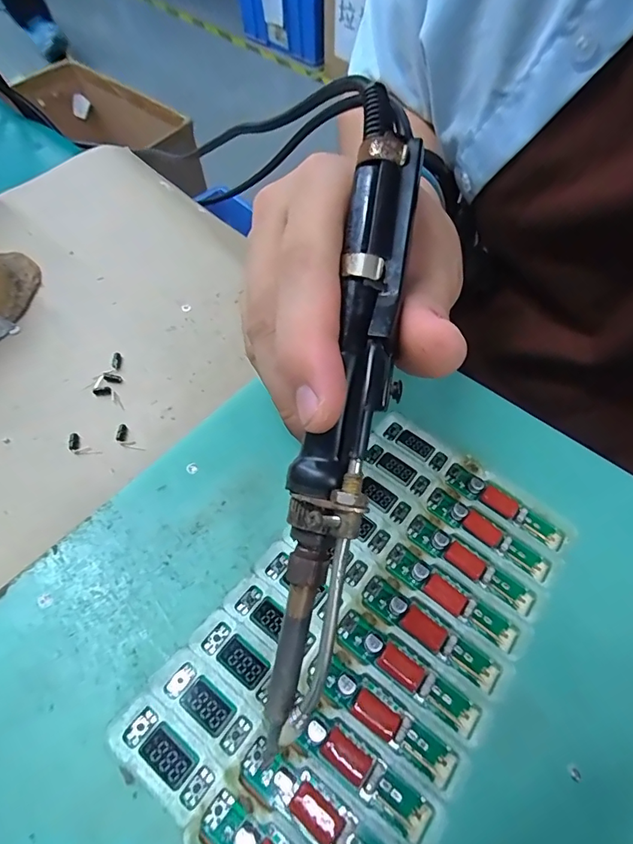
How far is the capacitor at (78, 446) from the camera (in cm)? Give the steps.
Edges: (72, 433), (98, 454)
True span across the line of sight ≈ 1.8 cm
Span in the image = sqrt((98 - 72)^2 + (454 - 433)^2) = 33 px
Focal length ≈ 460 px
Distance from the camera = focal length * true span / span in the image = 460 * 1.8 / 33 = 25.1 cm
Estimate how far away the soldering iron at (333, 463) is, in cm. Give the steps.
Edges: (399, 105), (267, 764)
True span across the line of sight ≈ 20.2 cm
Span in the image = sqrt((399 - 267)^2 + (764 - 105)^2) = 672 px
Distance from the camera = focal length * true span / span in the image = 460 * 20.2 / 672 = 13.8 cm
